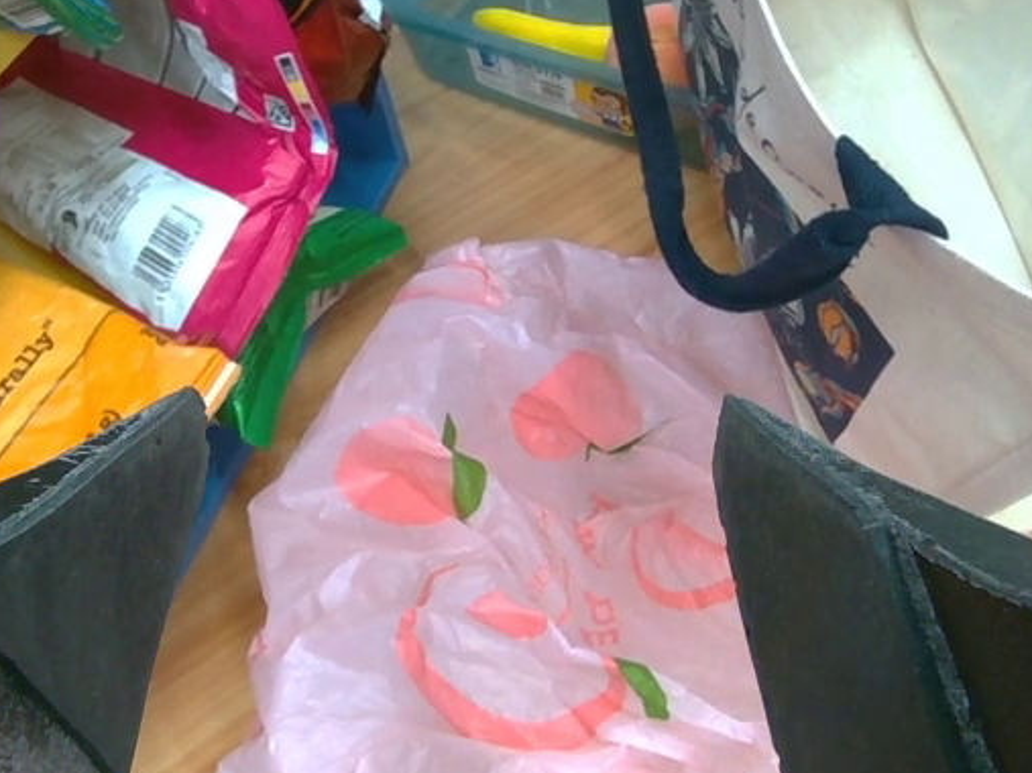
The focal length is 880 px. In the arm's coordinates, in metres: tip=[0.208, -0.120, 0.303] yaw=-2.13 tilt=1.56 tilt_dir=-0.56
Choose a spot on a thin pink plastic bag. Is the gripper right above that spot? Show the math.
Thin pink plastic bag: at (501, 643)
Spot straight below the gripper: (557, 671)
Offset right in the image: about -0.017 m
Offset up in the image: about 0.009 m
Image right, in the arm's axes = (cos(yaw), sin(yaw)) = (cos(-2.13), sin(-2.13)) = (-0.531, -0.848)
Image up, in the arm's axes = (-sin(yaw), cos(yaw)) = (0.848, -0.531)
Move = offset right * image right + offset up * image up = -0.017 * (-0.531, -0.848) + 0.009 * (0.848, -0.531) = (0.017, 0.010) m
New position = tip + move = (0.208, -0.120) + (0.017, 0.010) = (0.225, -0.110) m
Distance to move = sqrt(0.017^2 + 0.010^2) = 0.01972 m
Lined up (within 0.02 m)? 0.01972 < 0.02, so yes
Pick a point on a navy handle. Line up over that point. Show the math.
Navy handle: at (807, 263)
Spot straight below the gripper: (557, 671)
Offset right in the image: about 0.082 m
Offset up in the image: about 0.080 m
Image right, in the arm's axes = (cos(yaw), sin(yaw)) = (cos(-2.13), sin(-2.13)) = (-0.531, -0.848)
Image up, in the arm's axes = (-sin(yaw), cos(yaw)) = (0.848, -0.531)
Move = offset right * image right + offset up * image up = 0.082 * (-0.531, -0.848) + 0.080 * (0.848, -0.531) = (0.024, -0.112) m
New position = tip + move = (0.208, -0.120) + (0.024, -0.112) = (0.232, -0.232) m
Distance to move = sqrt(0.024^2 + (-0.112)^2) = 0.115 m
Lined up already (within 0.02 m)? 0.115 >= 0.02, so no
